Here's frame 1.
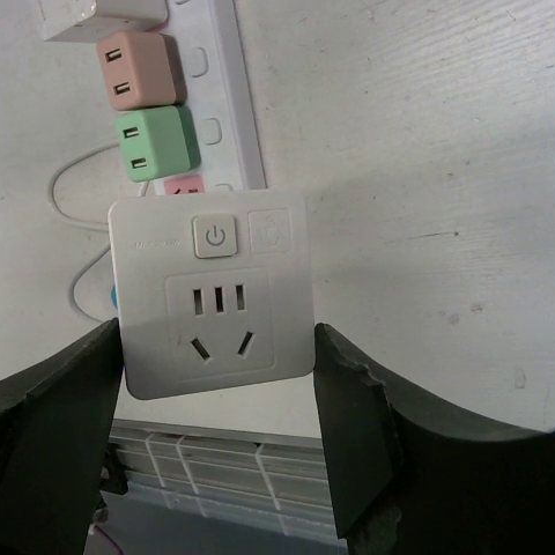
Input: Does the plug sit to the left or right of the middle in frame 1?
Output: left
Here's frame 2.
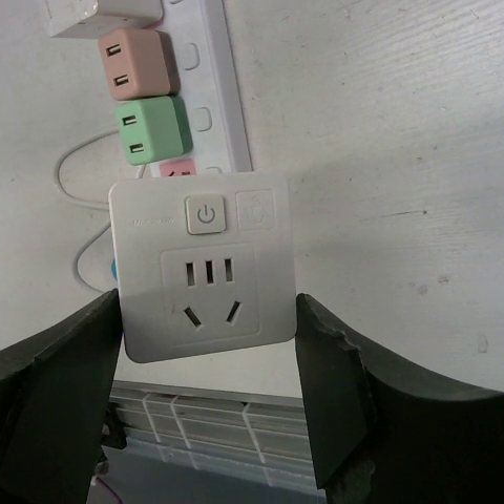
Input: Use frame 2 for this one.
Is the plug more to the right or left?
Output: left
